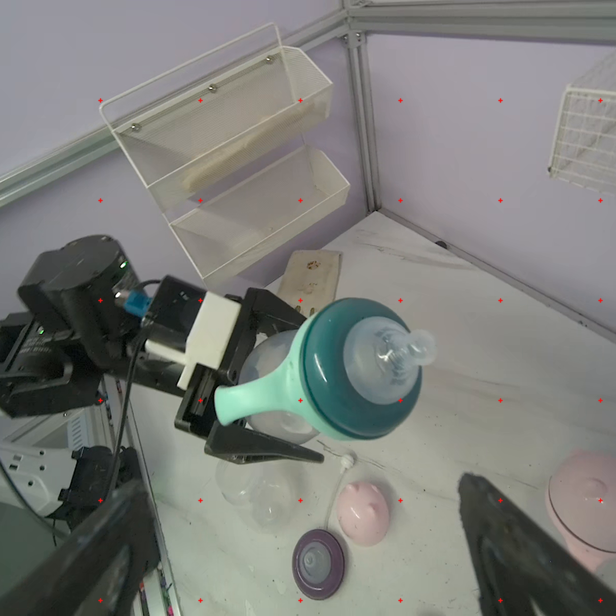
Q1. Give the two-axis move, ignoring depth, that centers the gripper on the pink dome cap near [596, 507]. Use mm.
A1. right: 235 mm / down: 173 mm

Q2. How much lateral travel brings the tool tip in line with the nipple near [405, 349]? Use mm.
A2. right: 46 mm

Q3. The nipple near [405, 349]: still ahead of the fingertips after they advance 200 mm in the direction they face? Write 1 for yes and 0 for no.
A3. 0

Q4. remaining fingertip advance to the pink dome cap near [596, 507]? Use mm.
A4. 117 mm

